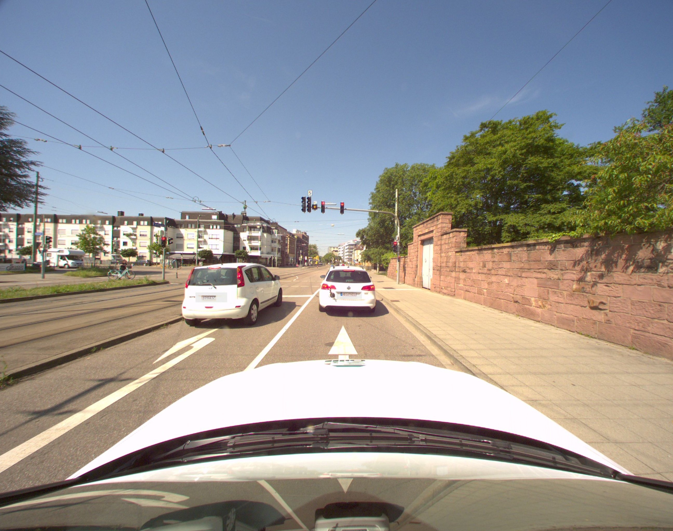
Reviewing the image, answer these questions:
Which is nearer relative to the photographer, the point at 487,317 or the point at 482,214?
the point at 487,317

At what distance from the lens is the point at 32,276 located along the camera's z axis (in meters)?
19.6

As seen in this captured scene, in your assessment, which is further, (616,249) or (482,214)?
(482,214)

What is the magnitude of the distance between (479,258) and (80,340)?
10495 mm

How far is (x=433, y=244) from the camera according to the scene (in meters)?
12.8

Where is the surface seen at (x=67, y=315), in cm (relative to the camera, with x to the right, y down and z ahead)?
(-737, 138, 678)

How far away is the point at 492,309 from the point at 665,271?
416cm

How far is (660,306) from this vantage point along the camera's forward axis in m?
3.70

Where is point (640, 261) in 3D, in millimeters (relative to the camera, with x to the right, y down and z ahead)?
(4691, -35, 3949)

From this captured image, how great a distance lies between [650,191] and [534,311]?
10.9 ft

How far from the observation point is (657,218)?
136 inches

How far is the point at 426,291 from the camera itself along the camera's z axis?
43.4ft

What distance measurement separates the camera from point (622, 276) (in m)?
4.20

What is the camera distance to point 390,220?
3311cm

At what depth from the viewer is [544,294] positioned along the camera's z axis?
19.2 ft

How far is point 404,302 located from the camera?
915cm

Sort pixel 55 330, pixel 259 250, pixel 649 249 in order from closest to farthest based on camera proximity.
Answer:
pixel 649 249 → pixel 55 330 → pixel 259 250

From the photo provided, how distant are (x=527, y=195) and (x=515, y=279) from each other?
12486 millimetres

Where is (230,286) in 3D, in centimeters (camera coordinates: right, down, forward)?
(-260, 52, 588)

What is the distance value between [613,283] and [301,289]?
1234cm

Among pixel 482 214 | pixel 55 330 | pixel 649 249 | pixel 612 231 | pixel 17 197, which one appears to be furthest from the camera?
pixel 17 197

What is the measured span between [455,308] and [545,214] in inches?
607

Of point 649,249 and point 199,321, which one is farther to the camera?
point 199,321
